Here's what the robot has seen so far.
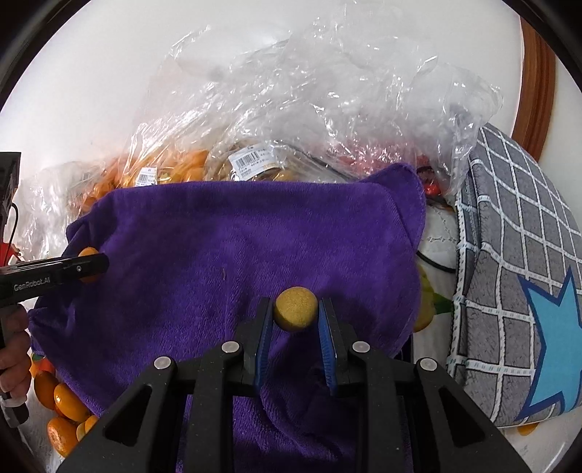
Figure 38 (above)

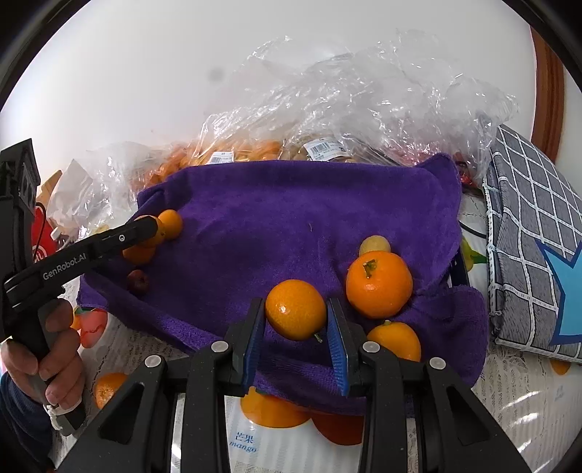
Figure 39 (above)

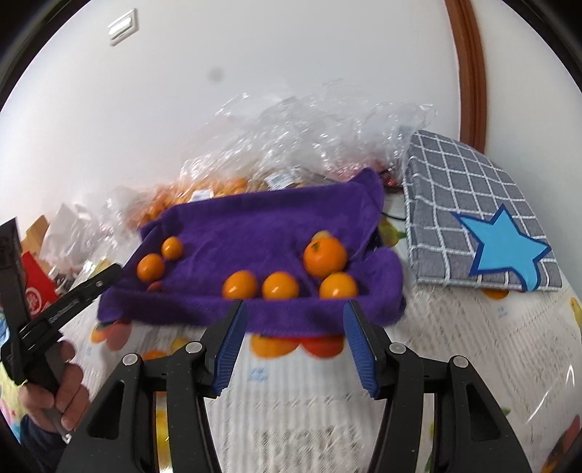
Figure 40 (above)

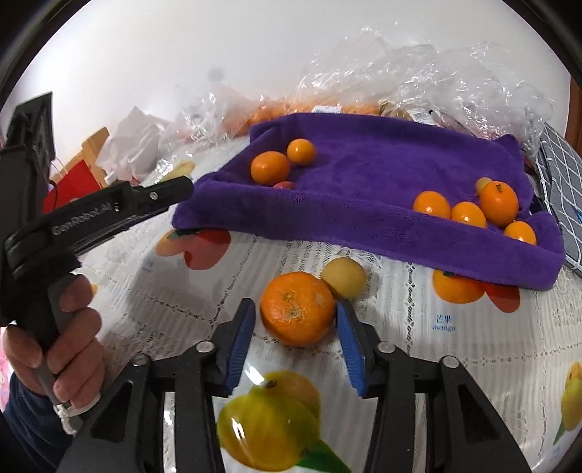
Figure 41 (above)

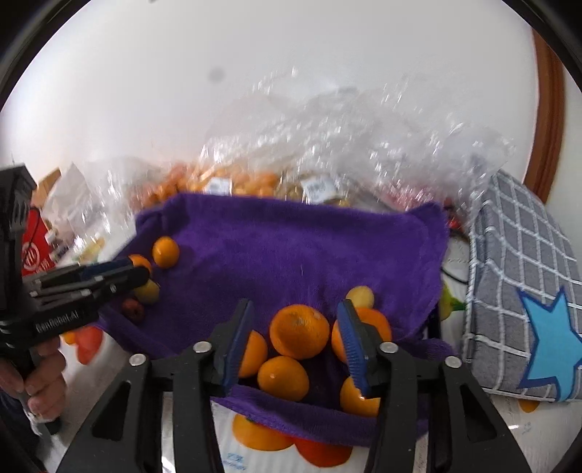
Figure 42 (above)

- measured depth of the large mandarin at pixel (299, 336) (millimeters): 135
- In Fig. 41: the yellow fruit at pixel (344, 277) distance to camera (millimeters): 126
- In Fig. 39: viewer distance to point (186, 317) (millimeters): 152
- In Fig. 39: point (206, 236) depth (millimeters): 217
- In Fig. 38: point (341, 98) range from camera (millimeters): 190
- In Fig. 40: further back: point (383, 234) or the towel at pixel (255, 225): towel at pixel (255, 225)
